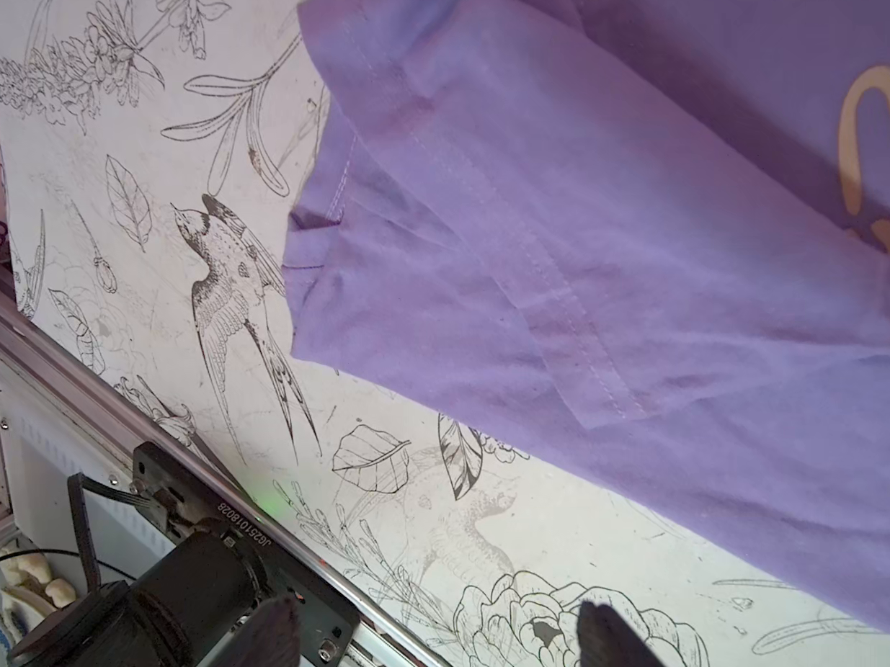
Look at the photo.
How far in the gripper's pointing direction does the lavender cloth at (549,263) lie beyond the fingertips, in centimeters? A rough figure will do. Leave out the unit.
12
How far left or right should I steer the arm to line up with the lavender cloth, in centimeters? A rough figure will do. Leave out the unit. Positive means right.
4
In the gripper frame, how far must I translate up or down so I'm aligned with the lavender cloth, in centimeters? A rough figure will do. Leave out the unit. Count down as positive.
-3
